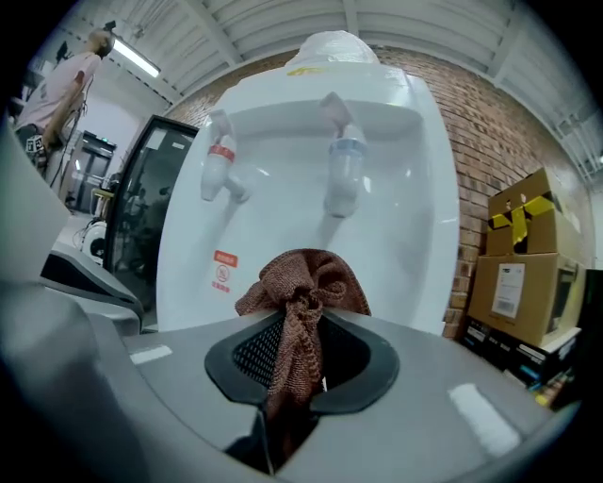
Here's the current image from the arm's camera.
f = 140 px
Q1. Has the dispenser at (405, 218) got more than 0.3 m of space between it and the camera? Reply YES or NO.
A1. NO

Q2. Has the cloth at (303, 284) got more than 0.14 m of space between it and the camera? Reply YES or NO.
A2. NO

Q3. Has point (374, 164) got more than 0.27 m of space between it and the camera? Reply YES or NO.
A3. NO

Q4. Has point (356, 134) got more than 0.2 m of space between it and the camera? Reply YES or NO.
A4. NO

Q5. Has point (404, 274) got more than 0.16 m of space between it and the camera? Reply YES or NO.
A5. NO

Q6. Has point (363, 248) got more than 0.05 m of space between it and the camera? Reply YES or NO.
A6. YES

